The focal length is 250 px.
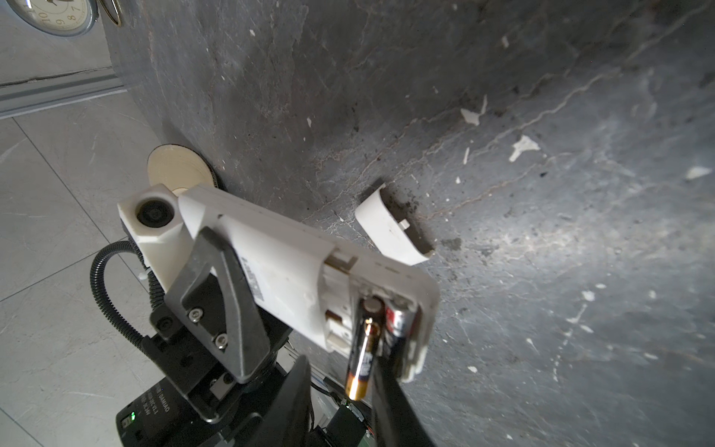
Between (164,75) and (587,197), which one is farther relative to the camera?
(164,75)

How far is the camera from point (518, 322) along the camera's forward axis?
14.8 cm

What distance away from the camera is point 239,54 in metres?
0.199

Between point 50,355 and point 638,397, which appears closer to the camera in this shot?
point 638,397

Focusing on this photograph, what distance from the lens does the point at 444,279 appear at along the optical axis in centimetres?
17.1

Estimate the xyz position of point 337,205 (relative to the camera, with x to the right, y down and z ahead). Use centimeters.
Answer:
(-0.4, -1.5, 21.2)

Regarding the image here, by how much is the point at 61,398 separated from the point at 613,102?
813 mm

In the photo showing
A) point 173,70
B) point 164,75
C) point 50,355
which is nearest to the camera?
point 173,70

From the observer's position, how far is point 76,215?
50.2cm

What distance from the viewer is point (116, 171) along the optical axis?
544 mm

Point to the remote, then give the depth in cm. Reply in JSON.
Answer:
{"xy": [286, 271], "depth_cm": 9.1}

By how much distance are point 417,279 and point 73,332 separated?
0.710m

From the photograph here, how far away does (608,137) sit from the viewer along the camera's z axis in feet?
0.282

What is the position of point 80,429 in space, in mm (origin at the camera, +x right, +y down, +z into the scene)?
(-509, 374, 485)

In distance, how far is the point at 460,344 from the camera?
194 mm

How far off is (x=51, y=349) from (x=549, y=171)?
771 millimetres

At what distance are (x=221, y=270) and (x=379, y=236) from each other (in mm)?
104

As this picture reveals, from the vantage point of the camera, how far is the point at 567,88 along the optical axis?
3.42 inches
